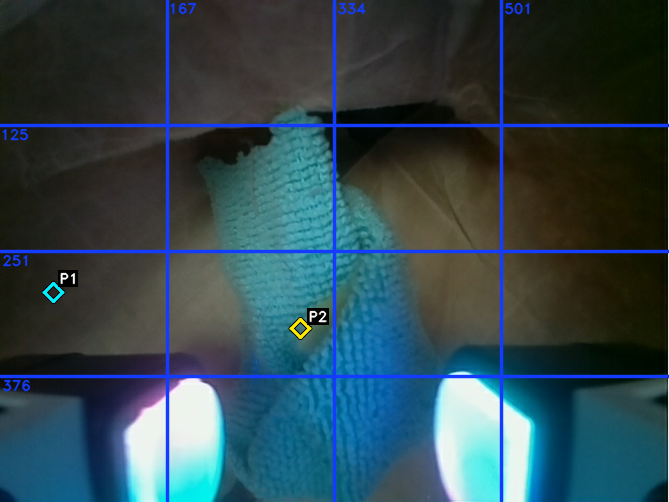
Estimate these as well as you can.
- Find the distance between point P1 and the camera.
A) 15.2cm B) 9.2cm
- B)
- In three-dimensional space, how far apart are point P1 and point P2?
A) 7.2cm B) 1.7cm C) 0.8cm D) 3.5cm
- A)
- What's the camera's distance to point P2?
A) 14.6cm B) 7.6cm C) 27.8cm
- B)
